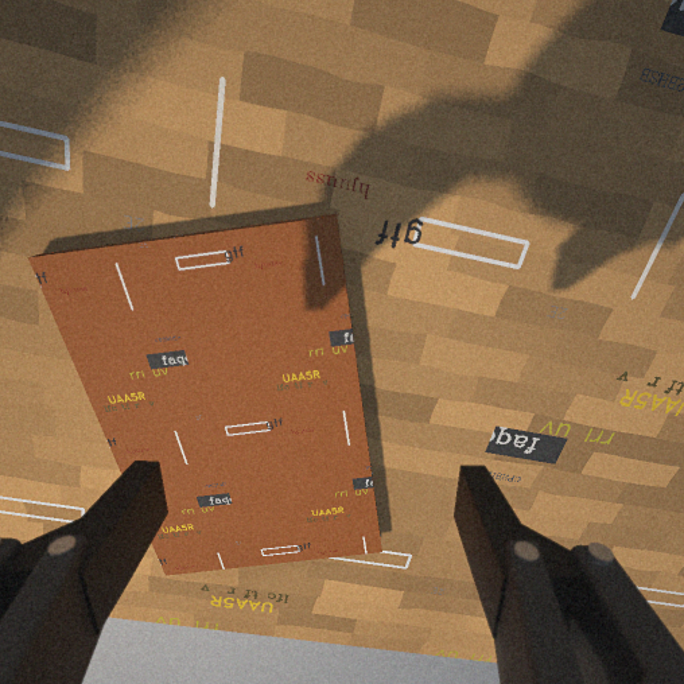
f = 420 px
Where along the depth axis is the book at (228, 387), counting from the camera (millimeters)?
180 mm
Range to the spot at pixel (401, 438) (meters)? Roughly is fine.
0.20 m
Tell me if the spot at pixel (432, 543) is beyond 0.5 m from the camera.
nope
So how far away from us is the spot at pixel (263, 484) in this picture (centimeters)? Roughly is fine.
20 cm
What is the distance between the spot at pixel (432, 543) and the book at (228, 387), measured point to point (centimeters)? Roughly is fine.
14 cm
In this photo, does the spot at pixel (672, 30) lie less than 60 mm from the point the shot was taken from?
nope
